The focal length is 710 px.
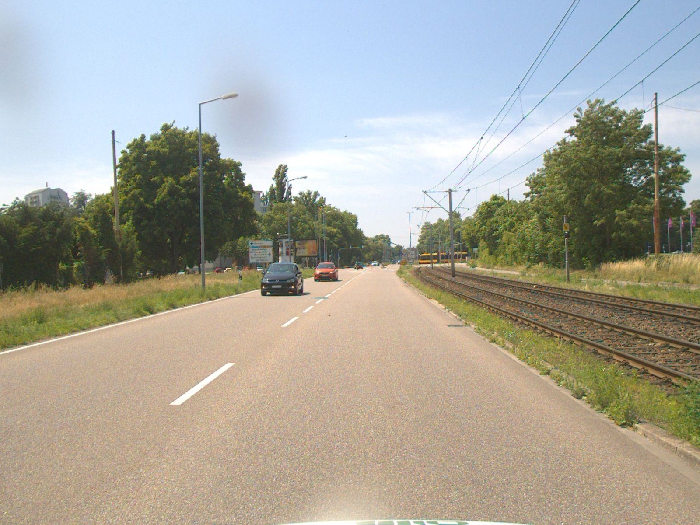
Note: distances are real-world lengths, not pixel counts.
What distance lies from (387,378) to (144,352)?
511cm

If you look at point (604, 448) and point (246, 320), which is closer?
point (604, 448)

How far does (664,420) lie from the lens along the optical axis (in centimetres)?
659

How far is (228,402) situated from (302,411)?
982 millimetres

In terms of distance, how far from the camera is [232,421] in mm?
6931

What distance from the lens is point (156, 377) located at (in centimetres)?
959

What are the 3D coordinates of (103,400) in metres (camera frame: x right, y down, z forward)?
(-2.82, 1.50, 8.21)

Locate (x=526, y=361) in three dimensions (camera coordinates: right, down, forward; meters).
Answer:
(2.73, 1.46, 10.88)

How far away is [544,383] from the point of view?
8882 millimetres

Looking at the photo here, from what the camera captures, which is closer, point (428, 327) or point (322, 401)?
point (322, 401)

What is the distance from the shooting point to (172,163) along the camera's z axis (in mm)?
70881

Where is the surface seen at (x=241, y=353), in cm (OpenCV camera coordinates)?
(-183, 147, 1203)

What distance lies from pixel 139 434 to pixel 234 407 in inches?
50.0

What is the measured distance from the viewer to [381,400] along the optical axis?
7.87 m

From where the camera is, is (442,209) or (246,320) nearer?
(246,320)

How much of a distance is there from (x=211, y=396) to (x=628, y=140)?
160 feet

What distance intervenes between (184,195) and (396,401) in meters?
63.2

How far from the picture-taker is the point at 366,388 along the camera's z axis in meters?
8.68

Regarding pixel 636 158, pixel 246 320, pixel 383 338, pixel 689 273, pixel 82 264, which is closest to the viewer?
pixel 383 338

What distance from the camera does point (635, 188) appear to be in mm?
51721

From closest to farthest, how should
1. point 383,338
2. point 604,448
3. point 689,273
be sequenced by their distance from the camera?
1. point 604,448
2. point 383,338
3. point 689,273

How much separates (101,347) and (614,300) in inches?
715

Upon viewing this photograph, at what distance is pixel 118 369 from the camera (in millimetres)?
10444
